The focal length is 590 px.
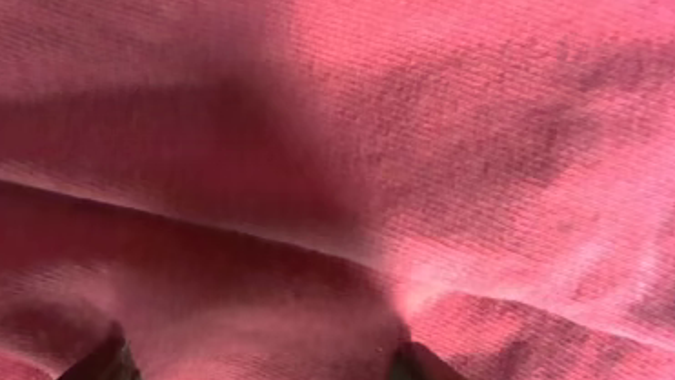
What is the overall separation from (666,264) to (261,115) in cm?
5.8

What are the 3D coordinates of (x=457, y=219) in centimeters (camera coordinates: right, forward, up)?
(1.6, 8.2, -0.4)

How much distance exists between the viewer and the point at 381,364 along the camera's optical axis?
0.100m

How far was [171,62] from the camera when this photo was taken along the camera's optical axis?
7.8cm

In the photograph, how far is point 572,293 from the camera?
0.087 metres

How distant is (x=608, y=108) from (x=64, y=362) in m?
0.090

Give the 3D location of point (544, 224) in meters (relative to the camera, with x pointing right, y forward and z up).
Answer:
(0.027, 0.082, -0.004)

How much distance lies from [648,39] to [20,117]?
83mm

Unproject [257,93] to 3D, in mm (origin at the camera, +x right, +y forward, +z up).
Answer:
(-11, 80, 13)

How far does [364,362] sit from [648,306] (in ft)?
0.137

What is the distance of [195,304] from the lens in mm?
91

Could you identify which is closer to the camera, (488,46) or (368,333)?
(488,46)

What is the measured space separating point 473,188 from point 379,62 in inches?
0.83

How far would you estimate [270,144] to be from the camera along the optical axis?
8.3 cm

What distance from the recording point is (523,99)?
0.257ft

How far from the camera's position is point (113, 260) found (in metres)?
0.088

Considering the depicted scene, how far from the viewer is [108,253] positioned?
0.088 meters

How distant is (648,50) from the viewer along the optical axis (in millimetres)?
75

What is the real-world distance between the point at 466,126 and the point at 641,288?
0.033 m
